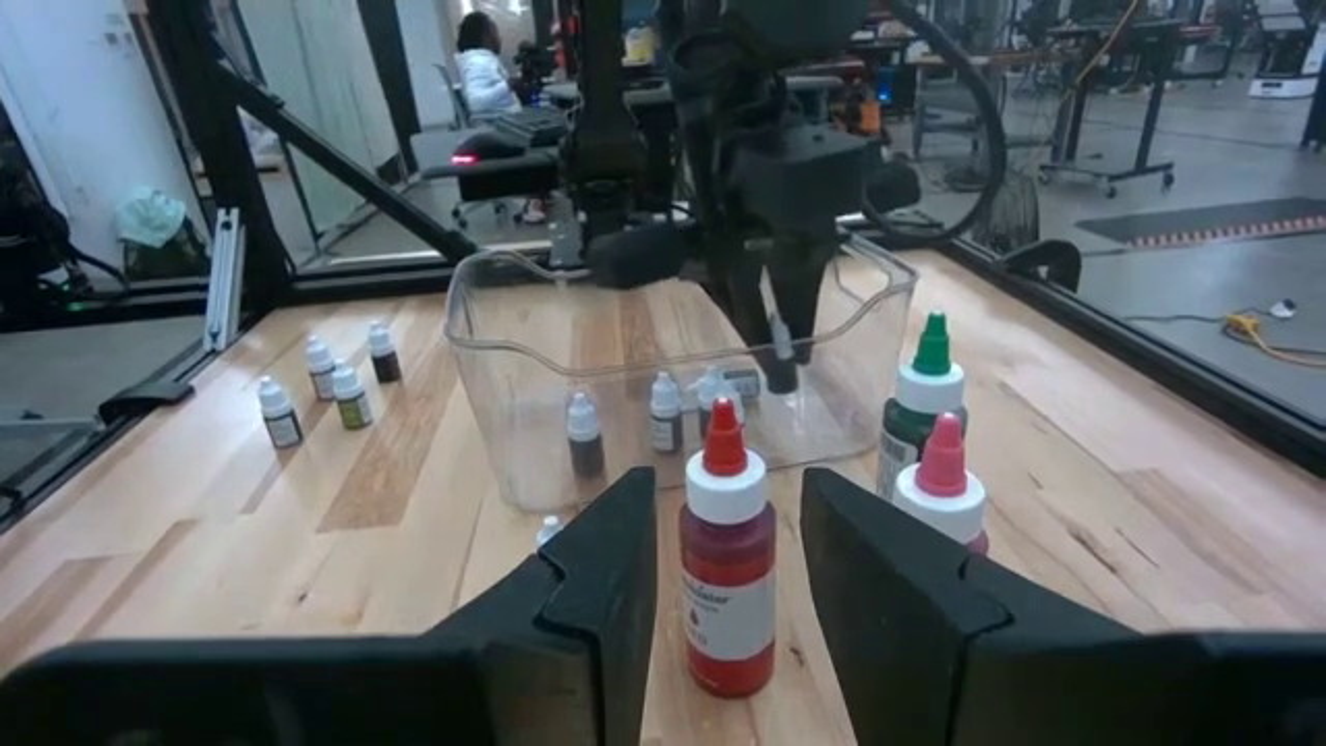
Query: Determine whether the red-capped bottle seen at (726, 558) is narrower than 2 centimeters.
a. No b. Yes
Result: a.
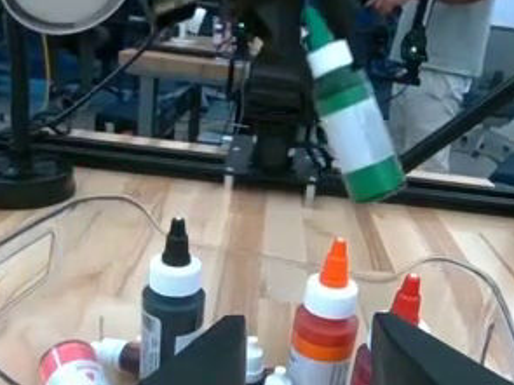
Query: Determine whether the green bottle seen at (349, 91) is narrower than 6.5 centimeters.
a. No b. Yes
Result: b.
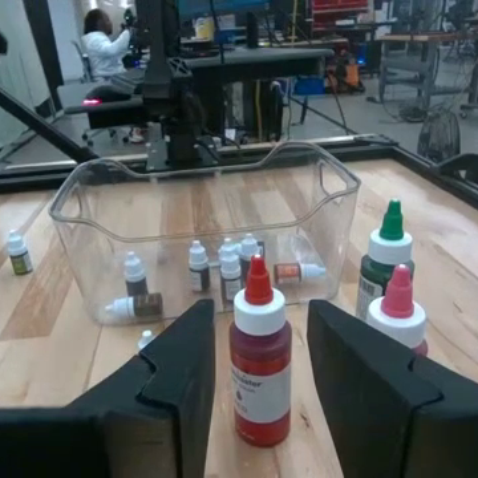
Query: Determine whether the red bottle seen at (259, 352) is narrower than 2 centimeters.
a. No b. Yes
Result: a.
